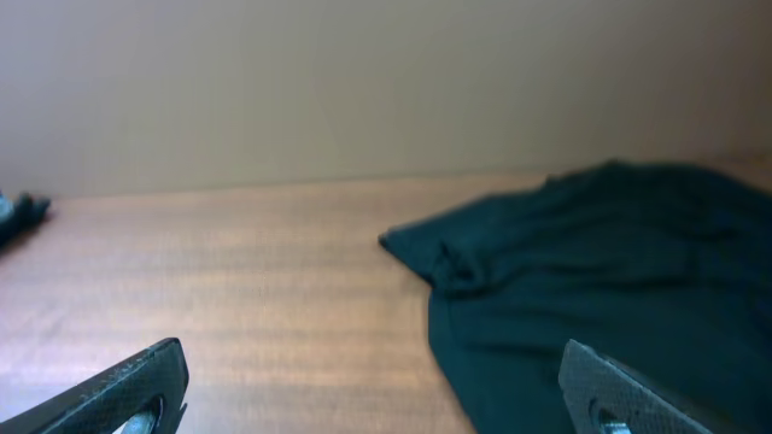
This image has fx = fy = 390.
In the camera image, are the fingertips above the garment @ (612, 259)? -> No.
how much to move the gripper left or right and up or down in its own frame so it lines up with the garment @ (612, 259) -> It's 225 millimeters to the right and 127 millimeters down in the gripper's frame.
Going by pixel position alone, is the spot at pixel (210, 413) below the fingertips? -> Yes.
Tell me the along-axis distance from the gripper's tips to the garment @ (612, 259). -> Around 261 millimeters forward.
